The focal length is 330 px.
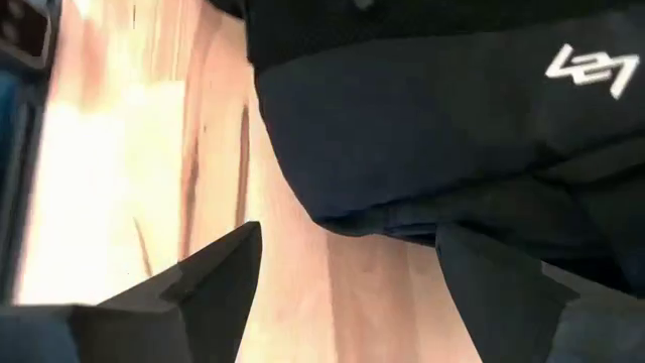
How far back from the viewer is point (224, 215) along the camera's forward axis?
0.197 meters

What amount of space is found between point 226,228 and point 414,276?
4.43 inches

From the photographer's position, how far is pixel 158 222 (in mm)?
198

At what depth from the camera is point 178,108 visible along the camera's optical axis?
0.215 meters

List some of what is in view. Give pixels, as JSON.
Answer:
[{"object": "printed white logo", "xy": [591, 74]}]

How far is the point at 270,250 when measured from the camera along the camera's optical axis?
7.49 inches

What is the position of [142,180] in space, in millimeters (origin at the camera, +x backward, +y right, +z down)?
(-205, -113, -1)

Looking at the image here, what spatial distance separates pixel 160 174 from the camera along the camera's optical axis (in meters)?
0.205

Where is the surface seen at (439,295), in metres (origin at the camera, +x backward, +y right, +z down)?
(-0.179, 0.065, 0.063)

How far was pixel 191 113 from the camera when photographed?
21.4 cm

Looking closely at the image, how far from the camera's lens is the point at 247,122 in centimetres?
21.0

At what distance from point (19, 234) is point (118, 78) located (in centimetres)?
11.7

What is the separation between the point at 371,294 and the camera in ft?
0.594

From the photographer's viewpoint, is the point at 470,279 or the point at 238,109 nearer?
the point at 470,279

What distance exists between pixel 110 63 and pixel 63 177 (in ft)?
0.278

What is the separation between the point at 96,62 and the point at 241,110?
115 mm

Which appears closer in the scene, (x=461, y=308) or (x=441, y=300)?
(x=461, y=308)
